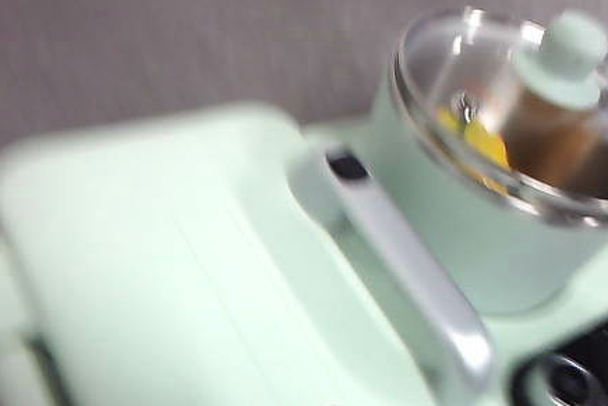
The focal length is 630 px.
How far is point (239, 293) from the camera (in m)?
0.290
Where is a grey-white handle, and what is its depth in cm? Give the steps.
Position in the image: (332, 183)
Edges: (315, 153), (480, 391)
Apparent size = √((480 − 315)² + (391 − 153)²) = 290 px
Real size ≈ 13.5 cm
Depth = focal length × real size / apparent size = 630 × 13.5 / 290 = 29.3 cm
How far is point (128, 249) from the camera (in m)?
0.287
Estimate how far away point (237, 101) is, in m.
0.492
